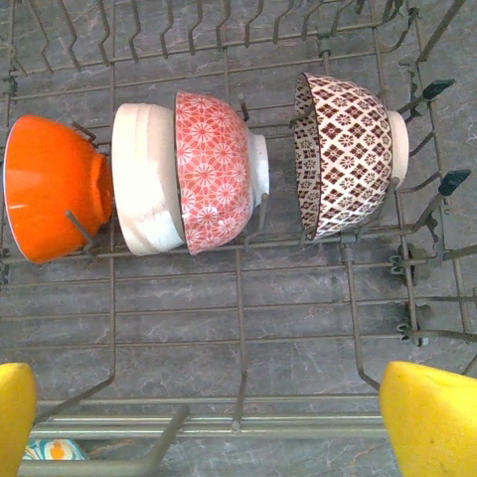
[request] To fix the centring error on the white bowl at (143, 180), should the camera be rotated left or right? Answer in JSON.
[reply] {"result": "left"}
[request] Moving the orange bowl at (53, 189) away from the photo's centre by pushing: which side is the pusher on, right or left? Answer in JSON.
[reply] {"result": "right"}
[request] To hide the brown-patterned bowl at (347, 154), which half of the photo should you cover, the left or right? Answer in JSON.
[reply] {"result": "right"}
